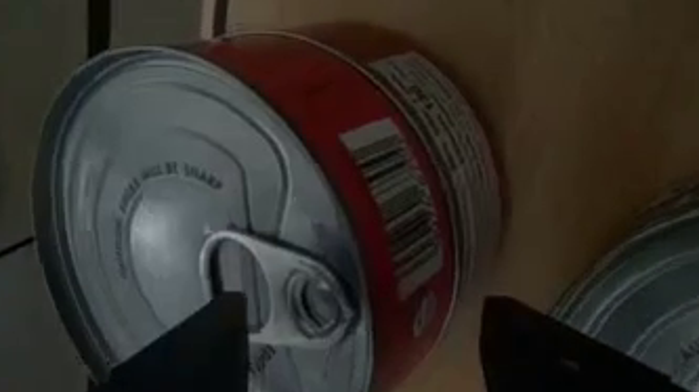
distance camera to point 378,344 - 0.11 metres
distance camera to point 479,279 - 0.15 metres
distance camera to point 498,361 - 0.10 metres
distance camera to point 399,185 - 0.12 metres
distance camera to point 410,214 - 0.12 metres
